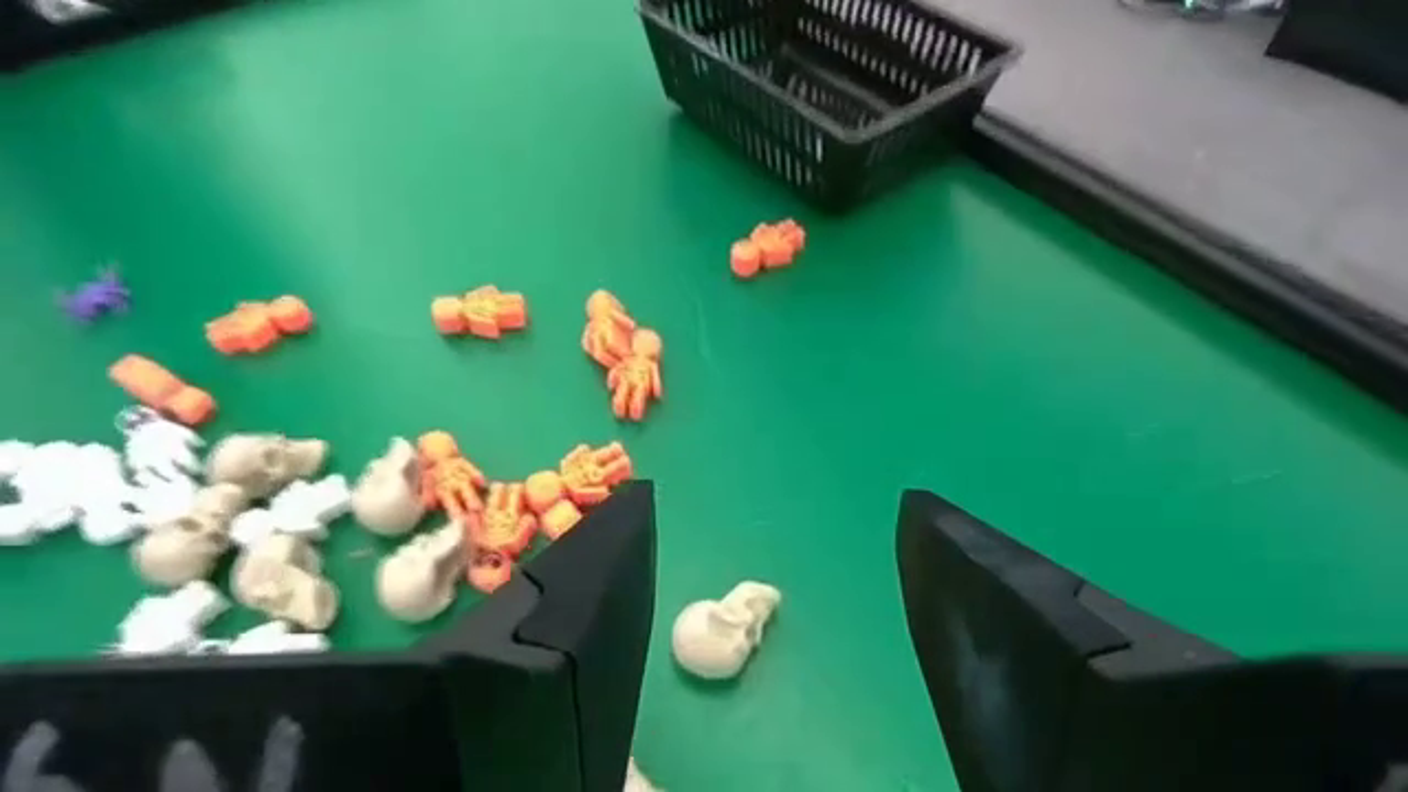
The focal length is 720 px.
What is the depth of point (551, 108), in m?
0.384
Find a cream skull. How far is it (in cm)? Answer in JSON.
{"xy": [722, 628], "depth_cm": 19.4}
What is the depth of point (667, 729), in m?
0.187
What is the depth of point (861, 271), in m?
0.298
